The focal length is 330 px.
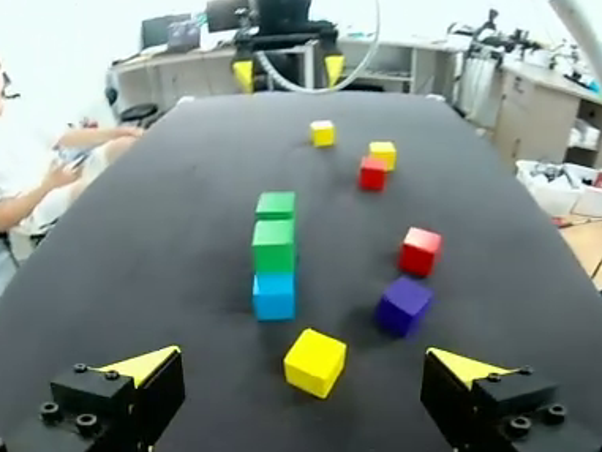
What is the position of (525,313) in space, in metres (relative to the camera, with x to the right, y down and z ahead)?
(0.204, 0.079, 0.245)

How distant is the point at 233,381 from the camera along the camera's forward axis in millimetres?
216

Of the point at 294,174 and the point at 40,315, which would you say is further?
the point at 294,174

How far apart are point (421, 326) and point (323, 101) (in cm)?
61.1

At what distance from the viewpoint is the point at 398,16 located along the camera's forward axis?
8.047 ft

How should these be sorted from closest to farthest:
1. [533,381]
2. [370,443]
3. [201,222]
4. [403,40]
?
[533,381], [370,443], [201,222], [403,40]

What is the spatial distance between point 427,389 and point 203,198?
371 mm

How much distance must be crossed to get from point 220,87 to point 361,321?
2.984 m

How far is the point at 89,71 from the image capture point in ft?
6.868

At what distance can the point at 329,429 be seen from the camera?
187mm

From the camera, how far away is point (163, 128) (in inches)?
25.60

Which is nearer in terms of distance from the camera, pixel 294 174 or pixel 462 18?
pixel 294 174

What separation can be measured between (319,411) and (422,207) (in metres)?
0.272

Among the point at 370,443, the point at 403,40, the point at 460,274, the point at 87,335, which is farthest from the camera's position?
the point at 403,40

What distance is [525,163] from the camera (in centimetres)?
168.6

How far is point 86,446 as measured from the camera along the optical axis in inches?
1.87

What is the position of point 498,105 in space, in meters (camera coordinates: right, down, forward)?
(1.333, -0.824, 1.863)

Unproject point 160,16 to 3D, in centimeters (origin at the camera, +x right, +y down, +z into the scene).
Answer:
(-135.8, -203.4, 255.3)

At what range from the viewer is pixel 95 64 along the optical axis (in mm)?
2153

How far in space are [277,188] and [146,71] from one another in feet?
10.164

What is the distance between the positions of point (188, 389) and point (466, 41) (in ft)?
9.308

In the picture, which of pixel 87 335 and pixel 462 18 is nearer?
pixel 87 335

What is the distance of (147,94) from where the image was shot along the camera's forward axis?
2877 millimetres
